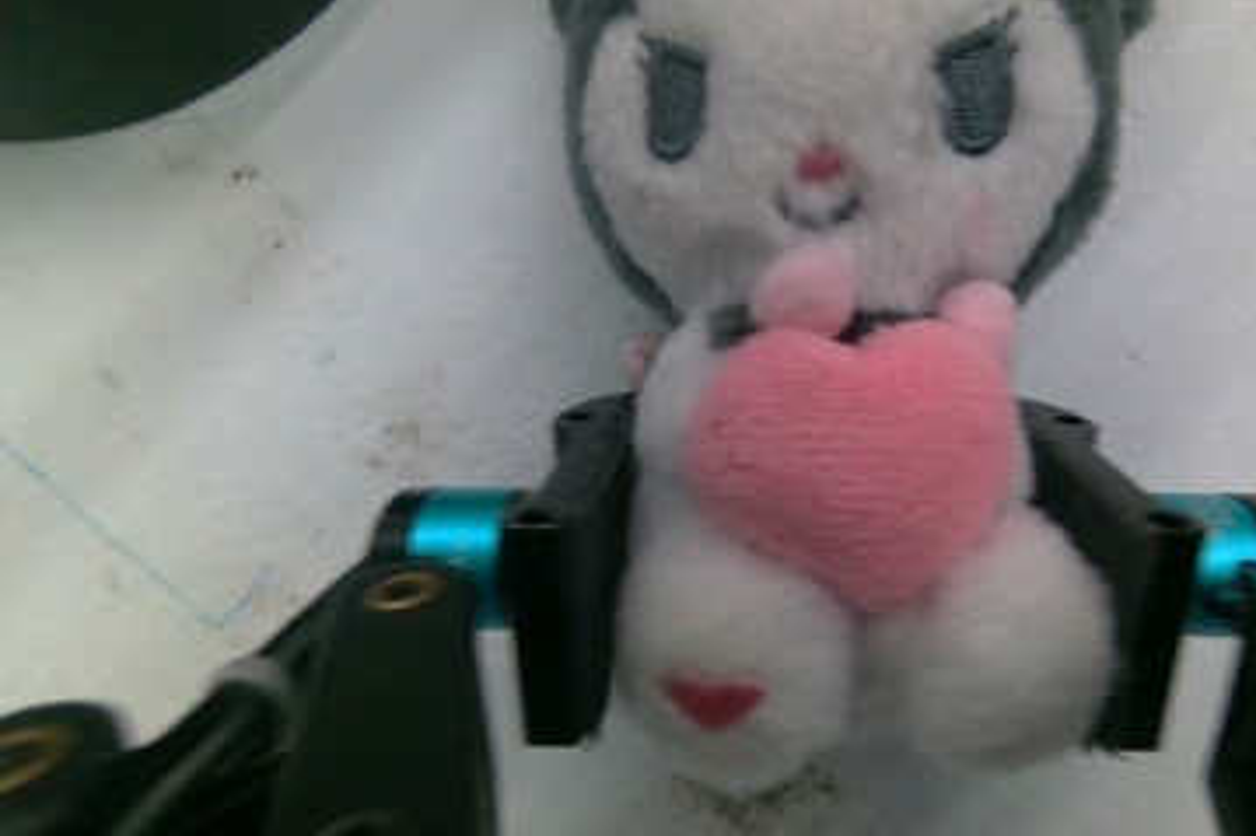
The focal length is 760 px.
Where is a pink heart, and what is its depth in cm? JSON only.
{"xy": [851, 456], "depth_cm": 6.2}
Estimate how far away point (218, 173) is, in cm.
12.7
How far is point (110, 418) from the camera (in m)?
0.124
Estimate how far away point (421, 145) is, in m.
0.125
